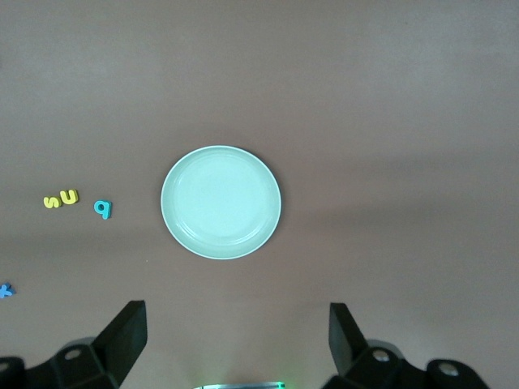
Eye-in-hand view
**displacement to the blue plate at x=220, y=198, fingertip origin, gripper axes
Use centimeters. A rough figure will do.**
left 5, then up 1, then forward 38

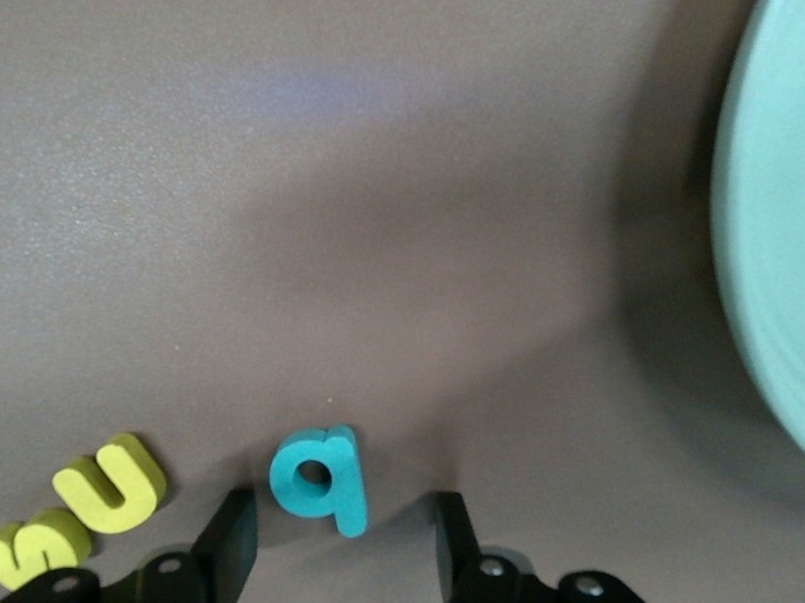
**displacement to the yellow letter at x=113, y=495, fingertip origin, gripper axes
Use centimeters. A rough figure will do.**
left 7, then up 1, then back 2

